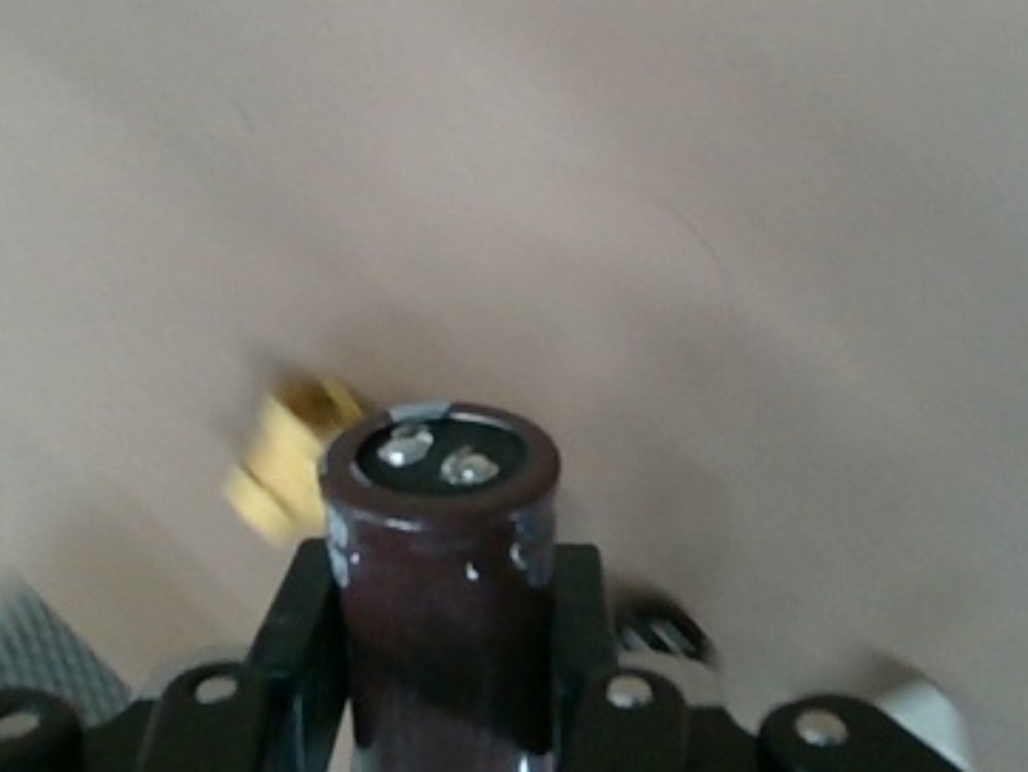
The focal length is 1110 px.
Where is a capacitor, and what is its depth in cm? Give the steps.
Pixel: (439, 491)
Endpoints: (351, 650), (548, 650)
Span in the image = 548 − 351 = 197 px
Physical span ≈ 2.4 cm
Distance from the camera = focal length × physical span / span in the image = 1110 × 2.4 / 197 = 13.5 cm
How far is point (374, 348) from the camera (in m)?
0.28
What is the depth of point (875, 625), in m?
0.29
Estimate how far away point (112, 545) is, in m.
0.32
